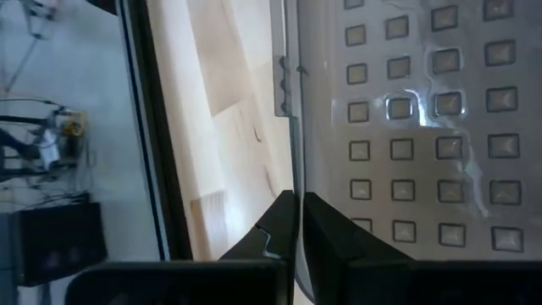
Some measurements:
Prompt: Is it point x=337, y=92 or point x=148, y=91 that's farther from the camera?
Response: point x=148, y=91

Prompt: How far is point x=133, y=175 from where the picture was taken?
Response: 1498 mm

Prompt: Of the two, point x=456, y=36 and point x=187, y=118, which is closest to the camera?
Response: point x=456, y=36

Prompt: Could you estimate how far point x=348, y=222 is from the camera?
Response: 78 mm

